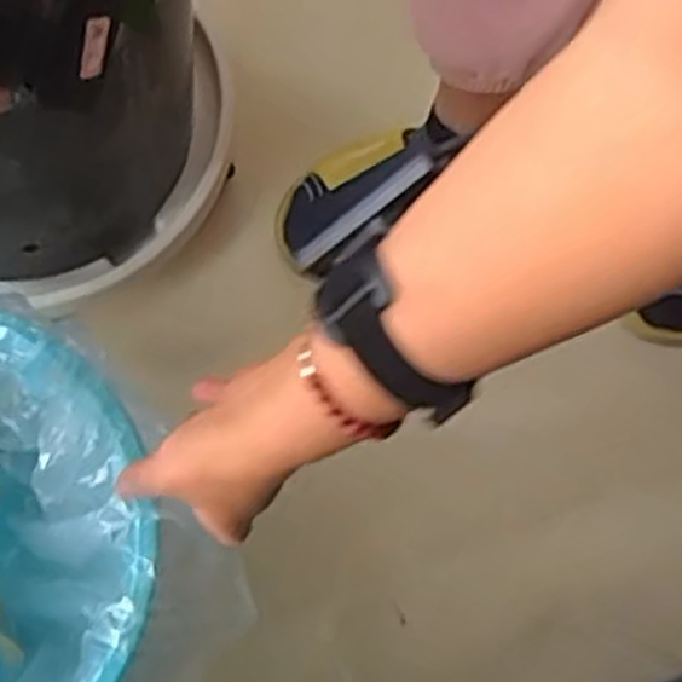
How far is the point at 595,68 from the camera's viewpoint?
0.931 feet

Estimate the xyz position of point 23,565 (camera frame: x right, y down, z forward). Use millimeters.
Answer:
(-240, 170, 682)

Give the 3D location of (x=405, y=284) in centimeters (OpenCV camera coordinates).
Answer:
(2.2, -1.9, 33.8)

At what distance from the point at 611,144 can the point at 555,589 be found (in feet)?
1.892

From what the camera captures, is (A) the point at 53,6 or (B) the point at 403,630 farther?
(B) the point at 403,630

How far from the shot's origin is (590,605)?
30.53 inches

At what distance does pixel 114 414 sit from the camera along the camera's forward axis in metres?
0.520

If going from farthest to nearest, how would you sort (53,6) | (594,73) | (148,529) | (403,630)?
(403,630)
(148,529)
(53,6)
(594,73)

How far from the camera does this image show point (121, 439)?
51.4cm

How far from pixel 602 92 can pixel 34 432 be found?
1.487 ft

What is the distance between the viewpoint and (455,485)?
80.9 centimetres

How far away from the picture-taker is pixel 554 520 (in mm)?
807

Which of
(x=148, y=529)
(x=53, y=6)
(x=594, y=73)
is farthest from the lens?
(x=148, y=529)

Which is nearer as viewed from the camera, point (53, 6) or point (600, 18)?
point (600, 18)

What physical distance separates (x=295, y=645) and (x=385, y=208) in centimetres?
46.4

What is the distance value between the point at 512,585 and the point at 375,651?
125mm

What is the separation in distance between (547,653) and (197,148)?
1.638ft

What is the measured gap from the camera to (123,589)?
0.491m

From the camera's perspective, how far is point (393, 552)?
30.76 inches

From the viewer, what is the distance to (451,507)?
801mm

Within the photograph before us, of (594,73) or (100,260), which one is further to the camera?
(100,260)

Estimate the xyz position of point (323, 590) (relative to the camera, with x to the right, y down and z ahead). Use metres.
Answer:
(-0.015, 0.202, 0.758)

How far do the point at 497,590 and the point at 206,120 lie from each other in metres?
0.459
